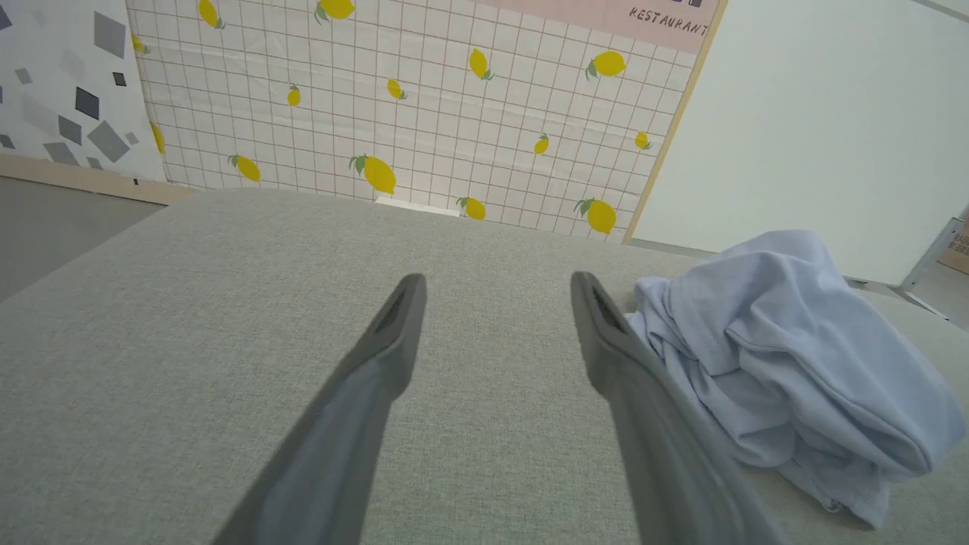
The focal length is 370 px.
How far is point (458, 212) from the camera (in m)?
0.994
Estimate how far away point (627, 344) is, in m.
0.077
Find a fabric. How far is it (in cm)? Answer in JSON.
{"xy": [176, 339], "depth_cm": 23.3}
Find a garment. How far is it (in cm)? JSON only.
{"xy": [826, 400], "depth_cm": 18.4}
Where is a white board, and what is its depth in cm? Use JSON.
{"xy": [819, 146], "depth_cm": 102.9}
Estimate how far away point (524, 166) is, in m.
0.931
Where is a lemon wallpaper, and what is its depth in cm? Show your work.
Location: (465, 107)
Endpoints: (140, 69), (664, 137)
Apparent span = √((664 - 140)² + (137 - 69)²) = 528 px
Actual span ≈ 125.4 cm
Depth = focal length · actual span / apparent span = 370 · 125.4 / 528 = 87.9 cm
